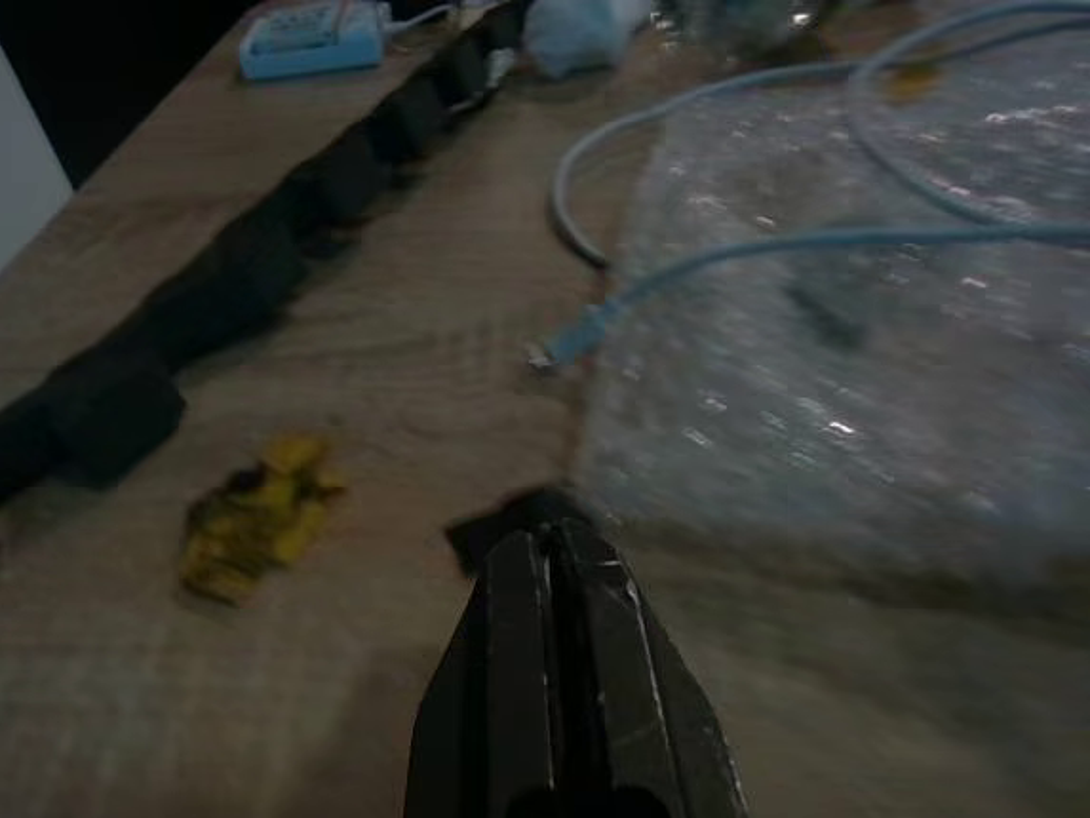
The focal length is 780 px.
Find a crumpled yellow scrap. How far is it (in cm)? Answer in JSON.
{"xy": [257, 522], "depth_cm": 17.8}
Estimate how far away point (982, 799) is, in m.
0.120
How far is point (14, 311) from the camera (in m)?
0.277
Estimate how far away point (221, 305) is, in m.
0.228
